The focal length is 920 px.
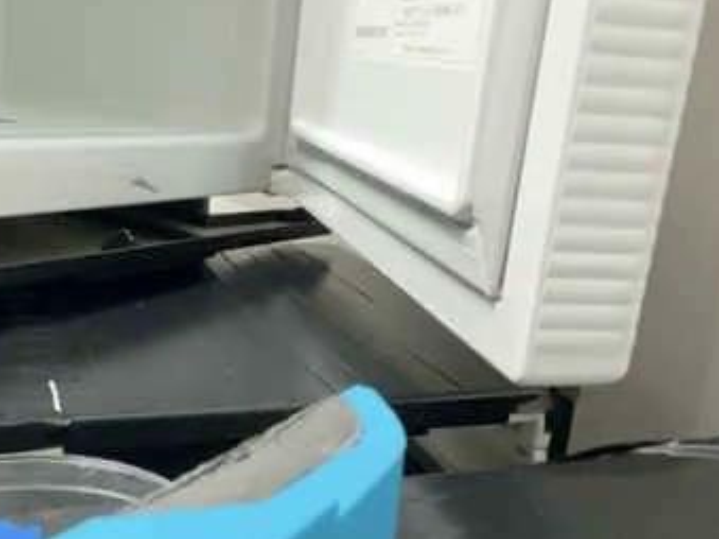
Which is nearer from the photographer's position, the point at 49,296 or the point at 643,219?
the point at 643,219

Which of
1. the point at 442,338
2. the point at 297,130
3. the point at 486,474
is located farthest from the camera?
the point at 297,130

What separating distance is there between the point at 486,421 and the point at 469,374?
0.077 ft

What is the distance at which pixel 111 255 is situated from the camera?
1.389 feet

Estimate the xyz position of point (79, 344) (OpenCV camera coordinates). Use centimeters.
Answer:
(-11.6, 3.1, 37.2)

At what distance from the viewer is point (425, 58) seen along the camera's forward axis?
359mm

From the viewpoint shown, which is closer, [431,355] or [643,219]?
[643,219]

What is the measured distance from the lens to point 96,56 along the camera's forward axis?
0.631 meters

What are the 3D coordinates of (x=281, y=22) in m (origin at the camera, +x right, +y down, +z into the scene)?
(-0.047, -0.146, 0.547)

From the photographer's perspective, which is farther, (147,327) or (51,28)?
(51,28)

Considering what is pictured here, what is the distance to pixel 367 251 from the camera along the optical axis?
41.4cm

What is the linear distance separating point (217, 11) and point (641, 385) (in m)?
0.332

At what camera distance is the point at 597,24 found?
25.5 centimetres

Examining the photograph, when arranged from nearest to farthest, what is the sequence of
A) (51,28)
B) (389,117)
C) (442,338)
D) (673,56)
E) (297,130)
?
(673,56), (389,117), (442,338), (297,130), (51,28)

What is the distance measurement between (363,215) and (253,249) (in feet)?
0.514

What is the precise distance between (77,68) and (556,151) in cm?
46.9

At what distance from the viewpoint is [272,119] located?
0.561 m

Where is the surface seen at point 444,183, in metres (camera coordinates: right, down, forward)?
(0.029, -0.030, 0.328)

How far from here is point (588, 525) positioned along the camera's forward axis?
0.872 ft

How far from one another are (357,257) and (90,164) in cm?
18.1

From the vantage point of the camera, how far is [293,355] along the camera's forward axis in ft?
1.272

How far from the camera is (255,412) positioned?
328 mm

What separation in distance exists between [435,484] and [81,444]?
12.0cm
